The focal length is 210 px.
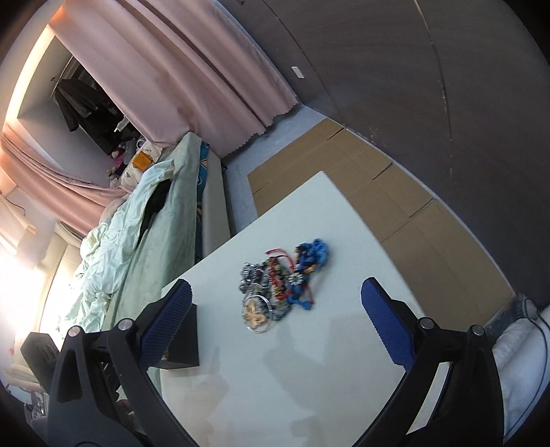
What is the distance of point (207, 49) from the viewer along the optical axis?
3.448 ft

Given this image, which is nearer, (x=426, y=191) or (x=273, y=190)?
(x=426, y=191)

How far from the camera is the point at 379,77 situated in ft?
1.561

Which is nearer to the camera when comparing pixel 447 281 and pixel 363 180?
pixel 447 281

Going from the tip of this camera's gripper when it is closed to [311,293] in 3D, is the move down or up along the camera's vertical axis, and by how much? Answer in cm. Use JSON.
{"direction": "down", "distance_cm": 4.9}

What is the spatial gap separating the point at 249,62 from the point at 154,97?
29.09 inches

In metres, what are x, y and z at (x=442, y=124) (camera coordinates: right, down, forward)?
(0.418, -0.241, 0.362)

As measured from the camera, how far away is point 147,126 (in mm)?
1211

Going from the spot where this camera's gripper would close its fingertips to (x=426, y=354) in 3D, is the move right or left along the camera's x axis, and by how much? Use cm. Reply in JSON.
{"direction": "right", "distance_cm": 4.9}

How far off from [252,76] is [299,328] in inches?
63.29

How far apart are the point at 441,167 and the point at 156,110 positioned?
1691 mm

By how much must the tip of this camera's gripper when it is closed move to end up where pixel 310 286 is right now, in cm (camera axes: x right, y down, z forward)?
(4.1, 4.2, 11.4)

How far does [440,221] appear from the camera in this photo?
556 millimetres

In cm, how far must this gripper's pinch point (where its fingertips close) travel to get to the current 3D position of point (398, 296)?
13.4

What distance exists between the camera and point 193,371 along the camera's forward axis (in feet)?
0.857

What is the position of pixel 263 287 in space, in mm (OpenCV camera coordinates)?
(-16, 91, 277)

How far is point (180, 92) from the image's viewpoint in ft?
4.042

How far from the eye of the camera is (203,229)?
33.07 inches

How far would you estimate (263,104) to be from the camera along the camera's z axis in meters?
1.469

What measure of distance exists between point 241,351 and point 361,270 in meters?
0.187

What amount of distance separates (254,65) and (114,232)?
1506mm

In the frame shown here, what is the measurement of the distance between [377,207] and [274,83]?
49.14 inches

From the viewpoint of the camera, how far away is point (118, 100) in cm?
101.0

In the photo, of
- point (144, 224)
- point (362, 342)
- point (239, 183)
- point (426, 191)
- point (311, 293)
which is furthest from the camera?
point (239, 183)

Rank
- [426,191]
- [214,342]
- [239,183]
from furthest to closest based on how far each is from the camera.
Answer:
[239,183], [426,191], [214,342]

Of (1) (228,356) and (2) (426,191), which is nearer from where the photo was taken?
(1) (228,356)

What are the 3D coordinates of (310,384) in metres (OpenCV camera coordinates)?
(0.037, 0.174, 0.173)
